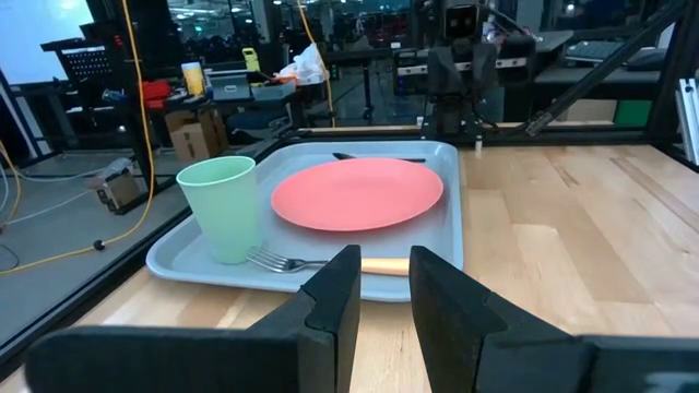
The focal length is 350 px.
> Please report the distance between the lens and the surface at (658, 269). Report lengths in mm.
365 mm
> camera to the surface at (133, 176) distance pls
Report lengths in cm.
283.9 cm
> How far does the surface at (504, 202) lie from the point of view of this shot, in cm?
52.7 cm
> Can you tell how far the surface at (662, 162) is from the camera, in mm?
617 mm
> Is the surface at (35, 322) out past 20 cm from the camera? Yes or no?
yes
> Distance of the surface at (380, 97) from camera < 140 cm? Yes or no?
no
